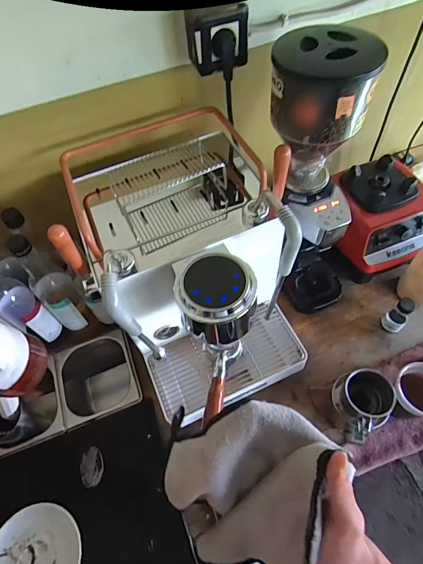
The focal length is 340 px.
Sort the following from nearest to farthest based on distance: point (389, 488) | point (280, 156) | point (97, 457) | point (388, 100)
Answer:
point (280, 156) → point (97, 457) → point (388, 100) → point (389, 488)

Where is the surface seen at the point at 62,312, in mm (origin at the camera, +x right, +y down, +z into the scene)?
(-299, 62, 693)

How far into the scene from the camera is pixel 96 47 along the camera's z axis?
49.1cm

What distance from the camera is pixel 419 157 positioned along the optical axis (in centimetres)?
93.9

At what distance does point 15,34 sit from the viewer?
454mm

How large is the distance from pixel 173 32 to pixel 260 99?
190mm

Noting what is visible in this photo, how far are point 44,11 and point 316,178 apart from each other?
18.55 inches

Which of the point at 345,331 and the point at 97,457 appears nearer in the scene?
the point at 97,457

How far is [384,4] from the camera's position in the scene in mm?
593

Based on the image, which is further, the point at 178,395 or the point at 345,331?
the point at 345,331

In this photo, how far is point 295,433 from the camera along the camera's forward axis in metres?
0.301

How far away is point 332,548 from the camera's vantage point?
0.273 metres

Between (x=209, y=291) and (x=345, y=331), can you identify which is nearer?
(x=209, y=291)

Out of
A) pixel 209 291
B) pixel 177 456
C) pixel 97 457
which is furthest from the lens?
pixel 97 457

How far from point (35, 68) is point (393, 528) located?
156.9 cm

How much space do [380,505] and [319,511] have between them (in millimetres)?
1197

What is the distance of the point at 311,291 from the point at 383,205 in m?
0.224

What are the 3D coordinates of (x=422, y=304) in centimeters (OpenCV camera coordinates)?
(44.5, 4.8, 72.7)

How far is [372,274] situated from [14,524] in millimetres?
820

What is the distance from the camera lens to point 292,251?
0.448 m

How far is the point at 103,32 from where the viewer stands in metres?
0.481

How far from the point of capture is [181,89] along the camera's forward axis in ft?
1.925

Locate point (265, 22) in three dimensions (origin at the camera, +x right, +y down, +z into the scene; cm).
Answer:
(8.7, -41.5, 55.0)
